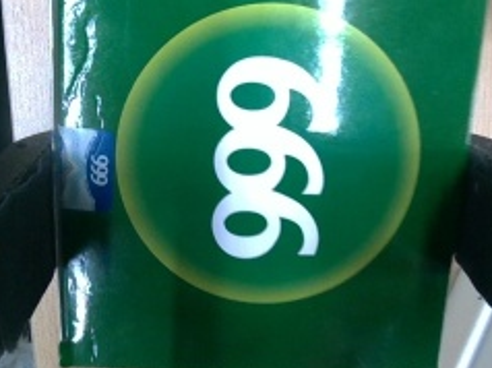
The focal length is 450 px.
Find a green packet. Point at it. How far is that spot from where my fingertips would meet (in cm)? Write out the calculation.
Where the fingertips would meet: pixel (251, 154), depth ≈ 11.2 cm
Green packet: pixel (269, 29), depth ≈ 6.8 cm
Ahead = object depth − fingertip depth = 6.8 − 11.2 = -4.4 cm
Right of the fingertips ≈ -0.1 cm
Down from the fingertips ≈ -2.1 cm
Distance = √(ahead² + right² + down²) = √((-4.4)² + (-0.1)² + (-2.1)²) = 4.9 cm
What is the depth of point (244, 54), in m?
0.07
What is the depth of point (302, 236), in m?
0.07
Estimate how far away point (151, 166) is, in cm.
7.3
